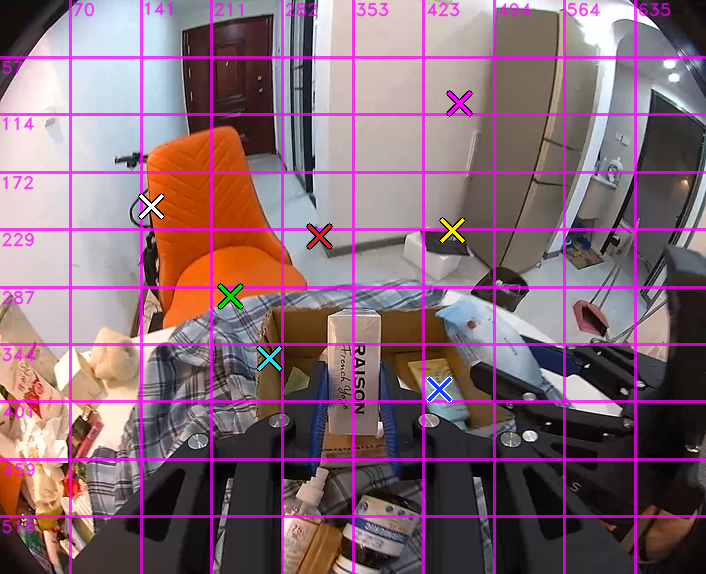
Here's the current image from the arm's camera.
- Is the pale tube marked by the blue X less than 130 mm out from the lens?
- No.
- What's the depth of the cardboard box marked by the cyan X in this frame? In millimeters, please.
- From the lens, the cardboard box marked by the cyan X is about 241 mm away.
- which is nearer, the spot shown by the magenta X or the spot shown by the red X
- Between the spot shown by the magenta X and the spot shown by the red X, the one closer to the camera is the spot shown by the magenta X.
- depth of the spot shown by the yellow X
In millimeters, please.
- In camera coordinates, the spot shown by the yellow X has a depth of 1853 mm.
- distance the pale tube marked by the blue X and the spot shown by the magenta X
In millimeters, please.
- The actual distance between the pale tube marked by the blue X and the spot shown by the magenta X is close to 1575 mm.
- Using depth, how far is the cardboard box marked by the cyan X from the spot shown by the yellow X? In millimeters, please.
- Between the cardboard box marked by the cyan X and the spot shown by the yellow X, the distance is 1885 mm.
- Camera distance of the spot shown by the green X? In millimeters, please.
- By my estimate, the spot shown by the green X is 745 mm from the camera.
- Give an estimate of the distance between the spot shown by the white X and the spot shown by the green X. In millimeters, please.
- Taking depth into account, the spot shown by the white X and the spot shown by the green X are 436 mm apart.
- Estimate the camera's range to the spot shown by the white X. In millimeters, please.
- From the lens, the spot shown by the white X is about 681 mm away.
